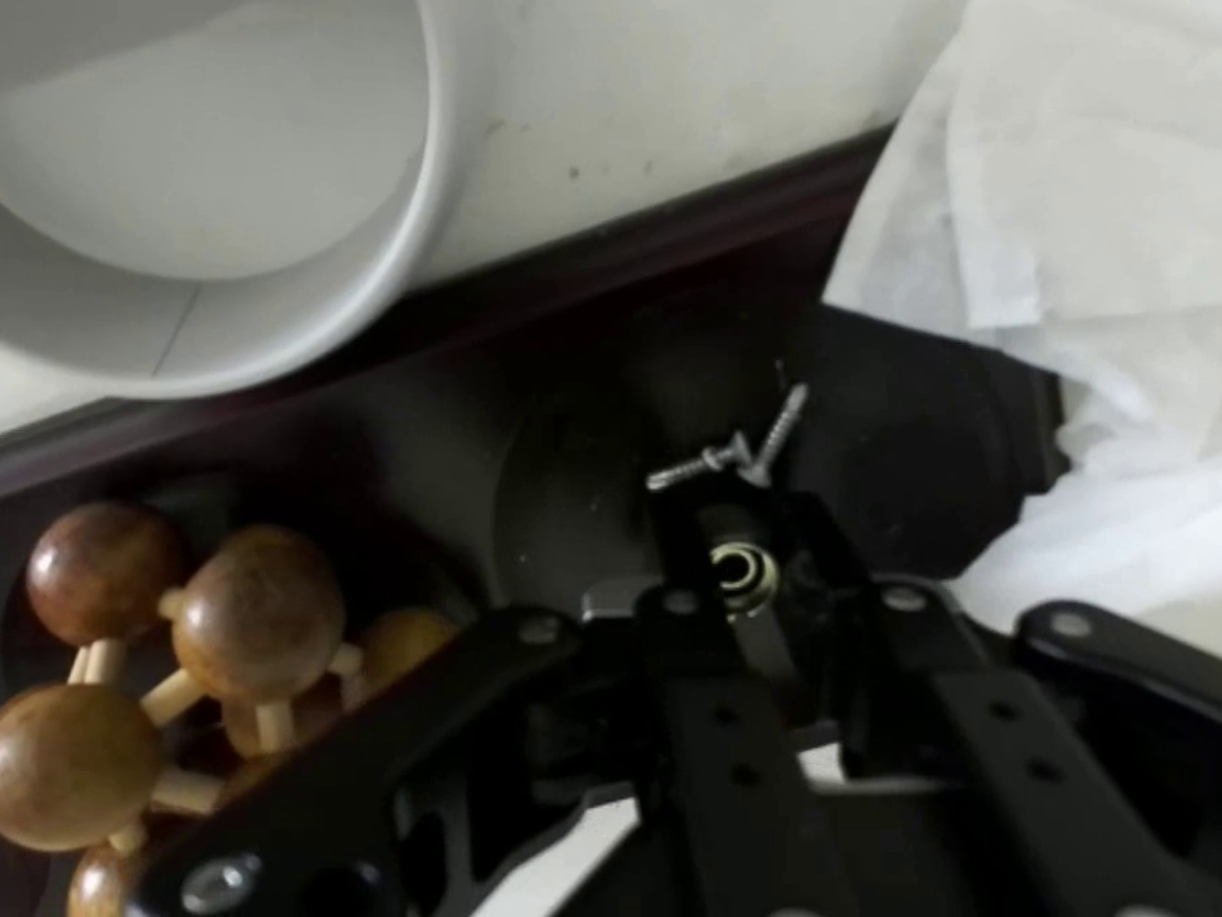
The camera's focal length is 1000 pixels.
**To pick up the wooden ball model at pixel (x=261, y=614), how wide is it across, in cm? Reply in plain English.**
The estimated width of the wooden ball model at pixel (x=261, y=614) is 2.4 centimeters.

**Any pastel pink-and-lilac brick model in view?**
nope

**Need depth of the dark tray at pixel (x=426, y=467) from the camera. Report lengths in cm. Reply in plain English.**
The dark tray at pixel (x=426, y=467) appears at a camera distance of 16.9 centimeters.

